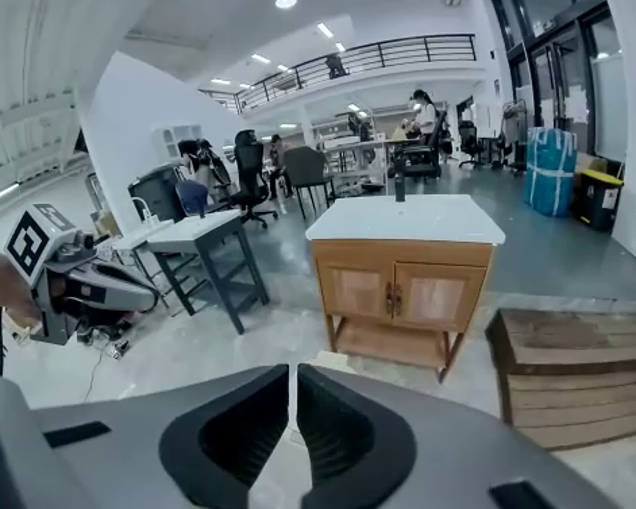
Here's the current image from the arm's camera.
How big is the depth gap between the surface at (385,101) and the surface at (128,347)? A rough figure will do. 12ft.
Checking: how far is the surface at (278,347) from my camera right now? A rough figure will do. 4ft.
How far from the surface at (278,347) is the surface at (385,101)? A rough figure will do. 22ft.
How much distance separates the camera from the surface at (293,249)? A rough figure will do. 6ft.
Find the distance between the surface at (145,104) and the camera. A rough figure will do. 8ft.
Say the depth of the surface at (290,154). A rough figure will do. 6ft.
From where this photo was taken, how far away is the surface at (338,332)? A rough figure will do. 3ft.
